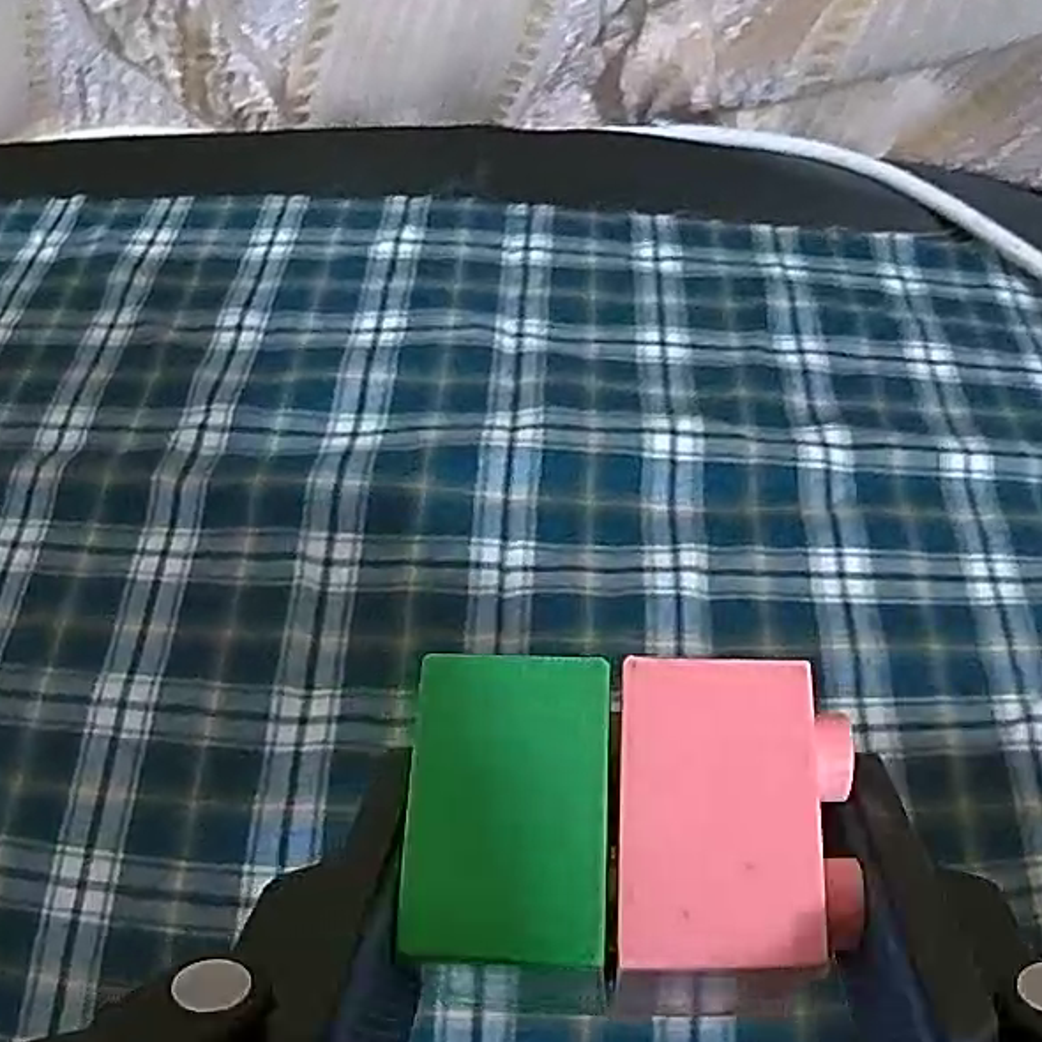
Question: Before I pick it up, is the green brick at <511, 760> wider than 2 inches?
[A] Yes
[B] No
Answer: [B]

Question: How wide is the pink brick at <735, 760>, for grasping purposes (inches)?
Answer: 0.7 inches

Question: distance camera the pink brick at <735, 760>
[A] 4.0 inches
[B] 2.0 inches
Answer: [A]

Question: Looking at this photo, what's the depth of the green brick at <511, 760>?
[A] 2.8 inches
[B] 4.0 inches
Answer: [B]

